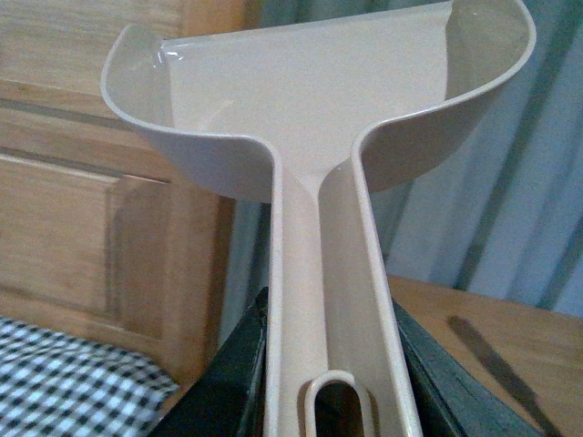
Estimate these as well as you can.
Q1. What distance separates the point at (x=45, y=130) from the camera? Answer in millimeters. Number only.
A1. 431

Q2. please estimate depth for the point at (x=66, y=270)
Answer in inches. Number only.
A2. 19.1

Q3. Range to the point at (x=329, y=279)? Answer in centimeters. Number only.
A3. 10.7

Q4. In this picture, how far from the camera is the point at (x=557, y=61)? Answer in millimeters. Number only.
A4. 611

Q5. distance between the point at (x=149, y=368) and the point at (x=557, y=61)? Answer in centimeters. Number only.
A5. 80.1

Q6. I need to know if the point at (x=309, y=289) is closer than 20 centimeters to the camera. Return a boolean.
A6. True

